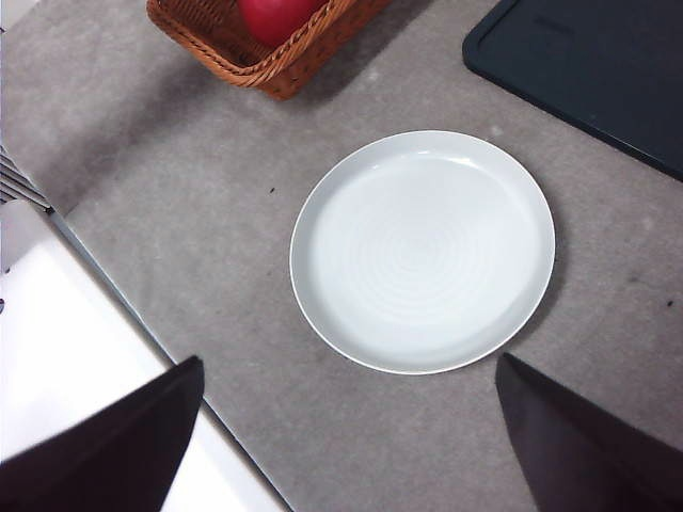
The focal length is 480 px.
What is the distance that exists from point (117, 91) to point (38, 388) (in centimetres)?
31.2

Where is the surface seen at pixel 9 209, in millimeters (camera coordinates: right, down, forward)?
(-351, -46, 497)

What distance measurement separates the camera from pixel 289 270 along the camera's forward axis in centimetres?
38.0

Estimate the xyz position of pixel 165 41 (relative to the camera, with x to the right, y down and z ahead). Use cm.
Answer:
(-20.2, -23.5, 53.0)

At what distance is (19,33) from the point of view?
0.623 meters

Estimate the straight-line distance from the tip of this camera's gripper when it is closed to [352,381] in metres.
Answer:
0.216

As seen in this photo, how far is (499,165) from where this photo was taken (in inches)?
13.73

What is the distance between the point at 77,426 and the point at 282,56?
352 millimetres

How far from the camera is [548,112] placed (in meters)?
0.368

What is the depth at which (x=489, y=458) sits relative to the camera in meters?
0.291

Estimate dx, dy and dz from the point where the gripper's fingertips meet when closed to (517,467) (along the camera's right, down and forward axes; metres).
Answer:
(0.098, 0.096, 0.162)

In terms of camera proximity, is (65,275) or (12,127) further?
(12,127)

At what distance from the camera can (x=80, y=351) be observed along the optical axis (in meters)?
0.405

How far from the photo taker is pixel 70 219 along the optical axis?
1.529ft

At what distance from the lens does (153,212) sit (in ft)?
1.446

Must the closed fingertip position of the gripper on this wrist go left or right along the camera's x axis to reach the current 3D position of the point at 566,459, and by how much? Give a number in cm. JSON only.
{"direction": "right", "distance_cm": 3.9}

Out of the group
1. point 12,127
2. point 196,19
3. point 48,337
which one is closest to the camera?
point 48,337

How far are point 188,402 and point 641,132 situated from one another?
35.1cm

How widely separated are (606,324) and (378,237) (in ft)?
0.532

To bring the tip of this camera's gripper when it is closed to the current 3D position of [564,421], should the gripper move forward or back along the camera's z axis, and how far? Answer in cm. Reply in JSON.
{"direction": "back", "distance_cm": 3.4}

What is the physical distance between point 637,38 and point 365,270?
273mm

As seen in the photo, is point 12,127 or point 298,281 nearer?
point 298,281

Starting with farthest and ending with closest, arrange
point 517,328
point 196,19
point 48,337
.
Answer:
point 196,19
point 48,337
point 517,328

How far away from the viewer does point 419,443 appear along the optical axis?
1.000ft

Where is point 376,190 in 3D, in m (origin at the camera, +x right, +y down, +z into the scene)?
(0.021, -0.051, 0.379)

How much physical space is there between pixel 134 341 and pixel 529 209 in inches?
12.71

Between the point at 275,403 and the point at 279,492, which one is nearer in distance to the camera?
the point at 279,492
